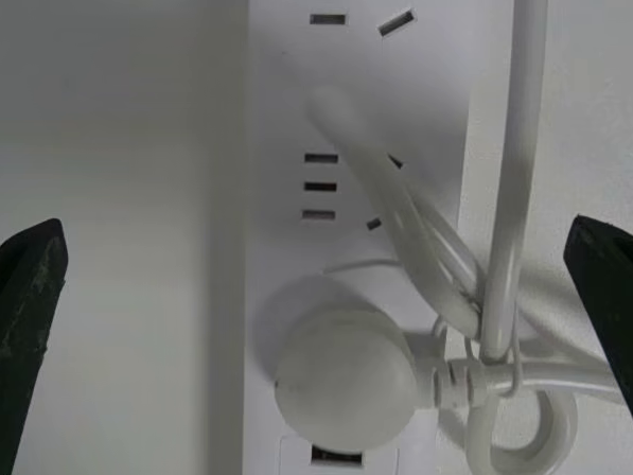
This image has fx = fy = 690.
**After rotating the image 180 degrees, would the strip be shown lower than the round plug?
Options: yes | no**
yes

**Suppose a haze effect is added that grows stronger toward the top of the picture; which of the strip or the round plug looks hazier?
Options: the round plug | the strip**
the strip

